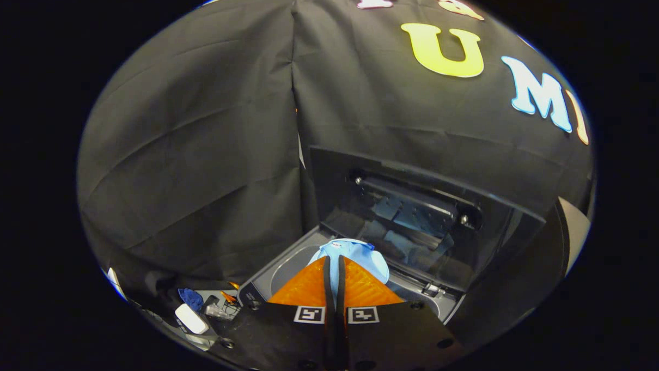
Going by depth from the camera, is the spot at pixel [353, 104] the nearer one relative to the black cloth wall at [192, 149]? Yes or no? no
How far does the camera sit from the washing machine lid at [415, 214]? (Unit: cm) approx. 19.1 centimeters
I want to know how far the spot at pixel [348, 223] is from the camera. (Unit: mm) approx. 316 millimeters
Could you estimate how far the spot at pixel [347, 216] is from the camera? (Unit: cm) approx. 30.5 centimeters
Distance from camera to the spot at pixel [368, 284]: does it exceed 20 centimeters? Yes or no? no
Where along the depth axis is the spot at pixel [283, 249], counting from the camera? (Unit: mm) approx. 872 millimeters
